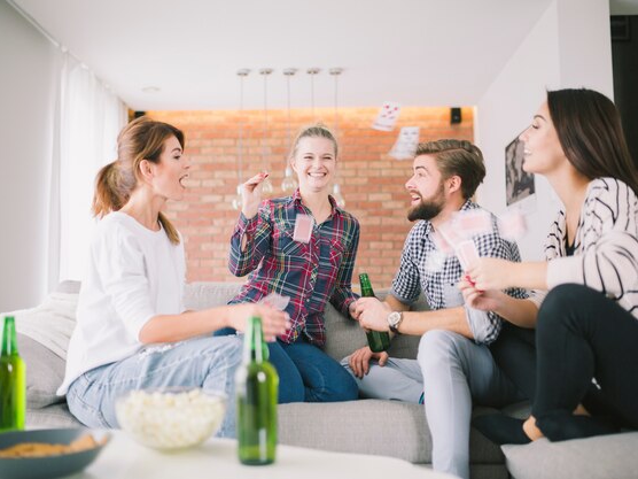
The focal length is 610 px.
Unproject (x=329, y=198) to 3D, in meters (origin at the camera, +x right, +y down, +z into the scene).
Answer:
(0.04, -0.16, 2.35)

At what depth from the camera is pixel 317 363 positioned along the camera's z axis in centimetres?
201

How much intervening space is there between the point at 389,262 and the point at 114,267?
5.05 m

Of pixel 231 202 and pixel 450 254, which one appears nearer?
pixel 450 254

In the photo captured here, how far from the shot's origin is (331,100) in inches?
235

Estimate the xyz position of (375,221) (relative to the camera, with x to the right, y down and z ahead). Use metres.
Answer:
(0.60, -0.19, 6.43)

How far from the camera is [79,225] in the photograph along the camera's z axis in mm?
5121

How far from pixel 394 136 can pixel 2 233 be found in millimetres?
4019

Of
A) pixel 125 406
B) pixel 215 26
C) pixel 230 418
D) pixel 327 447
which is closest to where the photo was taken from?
pixel 125 406

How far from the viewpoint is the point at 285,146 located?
644 cm

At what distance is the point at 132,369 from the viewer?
1527 millimetres

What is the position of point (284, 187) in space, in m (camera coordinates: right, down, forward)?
(-0.30, -0.45, 5.26)

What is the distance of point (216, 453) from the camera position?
3.37 feet

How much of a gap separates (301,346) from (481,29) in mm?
3132

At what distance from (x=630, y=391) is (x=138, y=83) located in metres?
5.04

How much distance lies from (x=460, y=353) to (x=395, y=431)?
0.98 ft

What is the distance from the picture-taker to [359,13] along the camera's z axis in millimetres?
4027

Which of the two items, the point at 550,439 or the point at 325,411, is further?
the point at 325,411

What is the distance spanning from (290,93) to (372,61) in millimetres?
1077

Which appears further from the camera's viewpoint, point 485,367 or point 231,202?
point 231,202

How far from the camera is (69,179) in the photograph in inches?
193

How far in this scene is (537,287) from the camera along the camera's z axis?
1505 mm

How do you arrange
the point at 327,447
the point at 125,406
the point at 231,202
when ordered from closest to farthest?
the point at 125,406 < the point at 327,447 < the point at 231,202
